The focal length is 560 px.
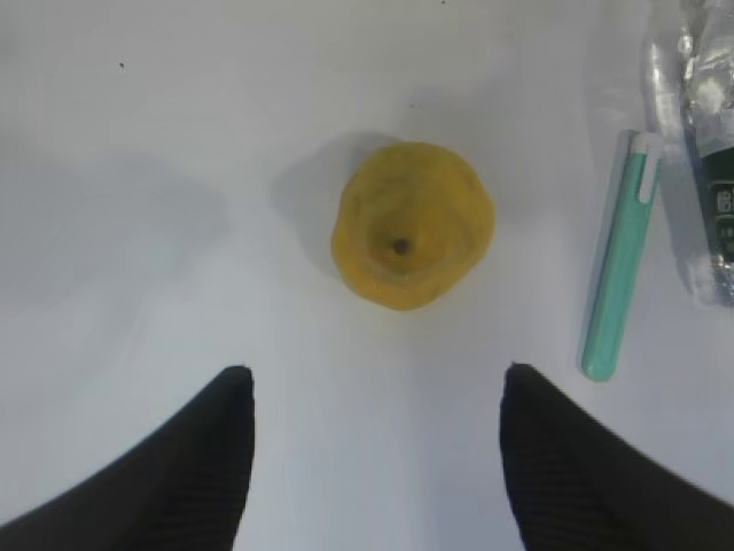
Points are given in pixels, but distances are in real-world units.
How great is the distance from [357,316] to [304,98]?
113mm

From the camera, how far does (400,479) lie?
0.281 metres

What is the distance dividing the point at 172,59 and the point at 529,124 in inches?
7.23

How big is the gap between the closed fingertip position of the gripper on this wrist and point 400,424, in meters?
0.170

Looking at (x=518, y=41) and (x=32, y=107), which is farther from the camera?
(x=518, y=41)

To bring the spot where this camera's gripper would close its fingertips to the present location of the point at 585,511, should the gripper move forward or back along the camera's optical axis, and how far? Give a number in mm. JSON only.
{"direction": "back", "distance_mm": 41}

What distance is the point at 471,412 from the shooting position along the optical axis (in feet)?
0.938

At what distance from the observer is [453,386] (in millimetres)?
286

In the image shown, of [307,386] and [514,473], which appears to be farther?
[307,386]

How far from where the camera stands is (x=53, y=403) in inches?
10.56

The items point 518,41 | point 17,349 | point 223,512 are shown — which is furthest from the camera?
point 518,41

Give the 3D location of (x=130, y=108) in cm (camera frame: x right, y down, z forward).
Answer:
(-11.6, -7.2, 27.8)

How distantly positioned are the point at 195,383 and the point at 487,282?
154 mm

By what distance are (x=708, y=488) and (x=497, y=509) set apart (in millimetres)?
112

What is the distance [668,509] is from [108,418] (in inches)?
10.26

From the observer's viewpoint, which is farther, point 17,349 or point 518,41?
point 518,41

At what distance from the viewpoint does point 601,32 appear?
0.992 feet

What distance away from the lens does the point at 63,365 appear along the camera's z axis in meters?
0.270

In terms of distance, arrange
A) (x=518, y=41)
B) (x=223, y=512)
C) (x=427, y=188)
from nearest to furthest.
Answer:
(x=223, y=512)
(x=427, y=188)
(x=518, y=41)

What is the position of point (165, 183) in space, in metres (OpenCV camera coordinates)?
(-0.099, -0.036, 0.278)

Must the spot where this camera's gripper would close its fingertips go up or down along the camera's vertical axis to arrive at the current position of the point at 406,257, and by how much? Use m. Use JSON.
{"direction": "up", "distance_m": 0.035}

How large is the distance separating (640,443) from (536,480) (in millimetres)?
230

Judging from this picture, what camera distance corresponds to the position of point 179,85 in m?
0.281

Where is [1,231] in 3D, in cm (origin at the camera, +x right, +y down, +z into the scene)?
(-17.3, -1.2, 26.9)

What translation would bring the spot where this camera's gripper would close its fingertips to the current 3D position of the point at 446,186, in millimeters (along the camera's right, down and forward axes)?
(29, -63, 104)

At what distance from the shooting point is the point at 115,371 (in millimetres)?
272

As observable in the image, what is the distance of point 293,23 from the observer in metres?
0.288
